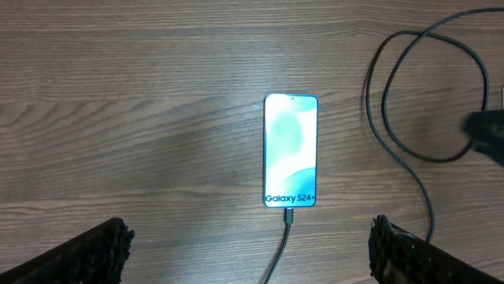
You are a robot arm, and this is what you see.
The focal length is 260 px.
What's the real length of the phone near (291, 110), longest dimension?
Approximately 15.7 cm
I'm about to grab the phone near (291, 110). How wide is it?
Approximately 7.5 cm
How far is the phone near (291, 110) from where the picture was taken?
Approximately 35.5 cm
